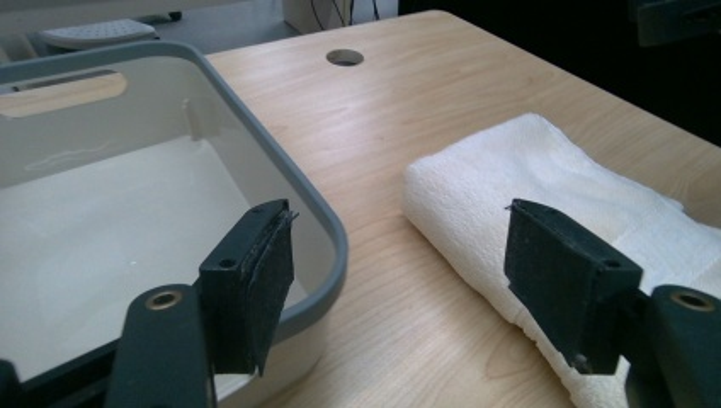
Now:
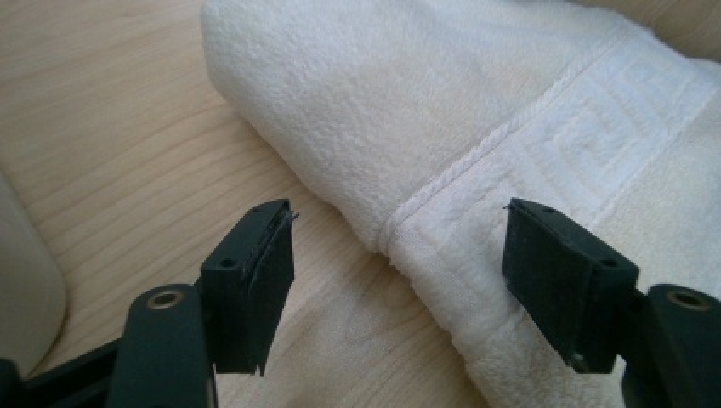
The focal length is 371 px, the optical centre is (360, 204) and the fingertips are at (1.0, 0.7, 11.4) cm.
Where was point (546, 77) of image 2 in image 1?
[614, 232]
